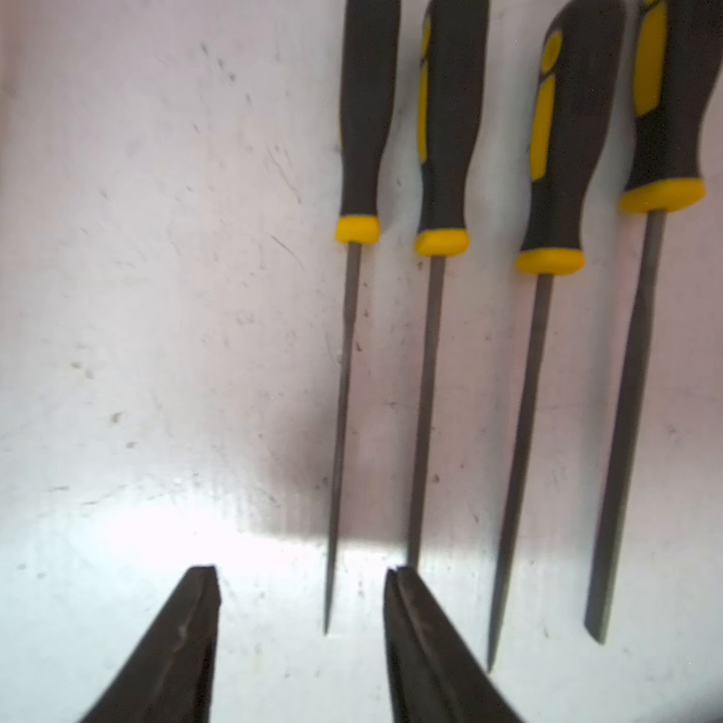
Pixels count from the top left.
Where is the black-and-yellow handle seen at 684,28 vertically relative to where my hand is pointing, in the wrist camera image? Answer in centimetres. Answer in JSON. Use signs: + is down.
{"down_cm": -11.1}
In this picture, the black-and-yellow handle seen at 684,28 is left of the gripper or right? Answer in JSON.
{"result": "right"}
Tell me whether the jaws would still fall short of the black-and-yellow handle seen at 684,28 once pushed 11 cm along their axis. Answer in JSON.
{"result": false}
